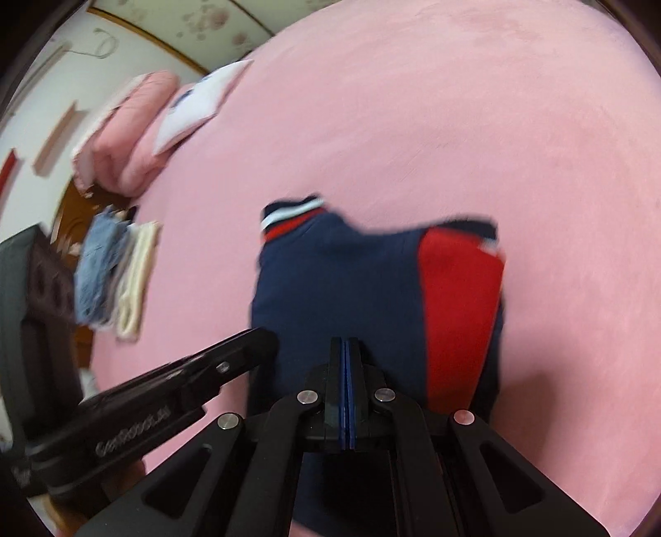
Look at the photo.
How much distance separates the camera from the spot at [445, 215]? Its depth is about 212 mm.
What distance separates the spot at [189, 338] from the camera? Roughly 355 mm from the viewpoint.
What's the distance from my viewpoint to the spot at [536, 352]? Somewhere near 137 mm.
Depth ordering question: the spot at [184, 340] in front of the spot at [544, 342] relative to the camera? No.
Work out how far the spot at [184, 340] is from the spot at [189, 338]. About 16 mm.
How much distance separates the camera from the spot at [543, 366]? The camera is 129 mm from the spot at [543, 366].
